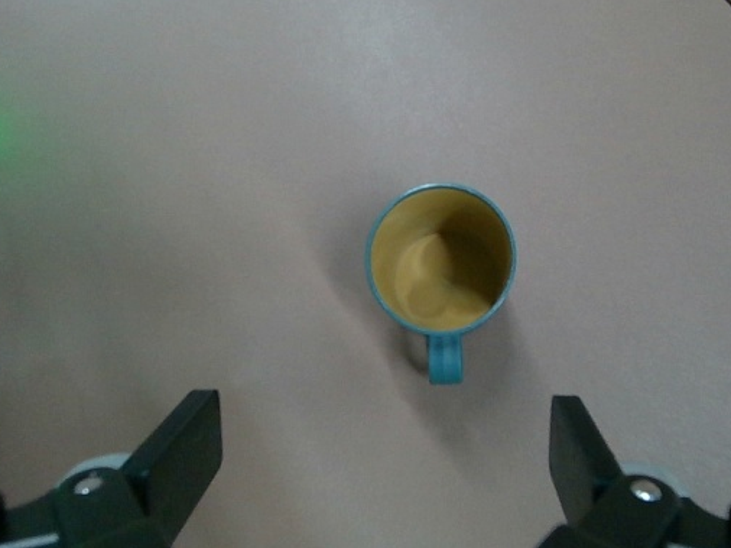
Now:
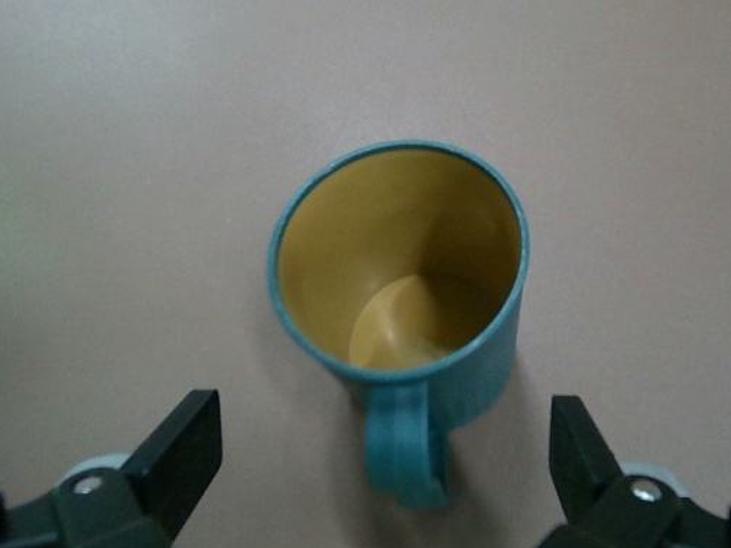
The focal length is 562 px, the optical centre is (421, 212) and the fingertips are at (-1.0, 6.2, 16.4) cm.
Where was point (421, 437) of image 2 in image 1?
[457, 360]
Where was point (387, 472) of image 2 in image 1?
[441, 377]
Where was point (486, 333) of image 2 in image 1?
[492, 309]
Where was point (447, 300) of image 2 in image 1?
[457, 251]
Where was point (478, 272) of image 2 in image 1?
[482, 239]
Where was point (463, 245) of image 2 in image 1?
[470, 224]
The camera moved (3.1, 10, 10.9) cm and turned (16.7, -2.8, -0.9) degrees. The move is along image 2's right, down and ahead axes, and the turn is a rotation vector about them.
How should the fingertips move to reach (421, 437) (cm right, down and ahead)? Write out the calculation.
In image 1: (457, 360)
Lens distortion: small
With the camera's turn undone = (457, 360) rotated by (-16.7, 2.8, 0.9) degrees = (488, 558)
Disparity in y = 558 − 437 = 121 px
Pixels from centre = 558 − 212 = 346 px
Depth = (focal length × move down − pixels from centre × move ahead) ÷ disparity = (562 × 10 − 346 × 10.9) ÷ 121 = (5620 − 3771.4) ÷ 121 = 1848.6 ÷ 121 = 15.3 cm
Right of the camera = (x − centre x) × depth ÷ focal length = (421 − 421) × 15.3 ÷ 562 = 0.0 cm
Down from the camera = (y − centre y) × depth ÷ focal length = (437 − 212) × 15.3 ÷ 562 = 6.1 cm
Offset = (right, down, depth) − fingertips = (0.0, 6.1, 15.3) − (-1.0, 6.2, 16.4) = (1.0, -0.1, -1.1) cm
Between the fingers? yes
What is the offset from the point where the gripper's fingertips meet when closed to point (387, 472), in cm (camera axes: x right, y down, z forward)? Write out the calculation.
In image 1: (441, 377)
Lens distortion: small
With the camera's turn undone = (441, 377) rotated by (-16.7, 2.8, 0.9) degrees = (469, 579)
Disparity in y = 579 − 472 = 107 px
Pixels from centre = 579 − 212 = 367 px
Depth = (focal length × move down − pixels from centre × move ahead) ÷ disparity = (562 × 10 − 367 × 10.9) ÷ 107 = (5620 − 4000.3) ÷ 107 = 1619.7 ÷ 107 = 15.1 cm
Right of the camera = (x − centre x) × depth ÷ focal length = (387 − 421) × 15.1 ÷ 562 = -0.9 cm
Down from the camera = (y − centre y) × depth ÷ focal length = (472 − 212) × 15.1 ÷ 562 = 7.0 cm
Offset = (right, down, depth) − fingertips = (-0.9, 7.0, 15.1) − (-1.0, 6.2, 16.4) = (0.1, 0.8, -1.3) cm
Between the fingers? yes
